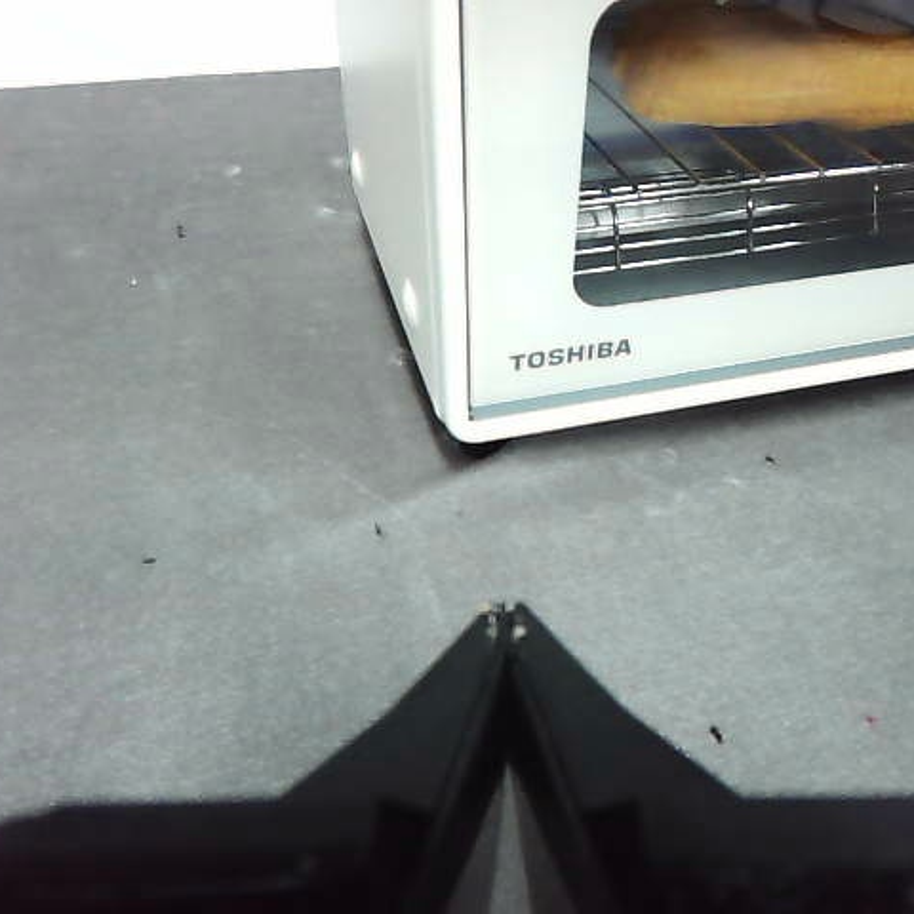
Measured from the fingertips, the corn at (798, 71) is 24.5 cm away.
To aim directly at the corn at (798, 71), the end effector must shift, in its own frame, up.
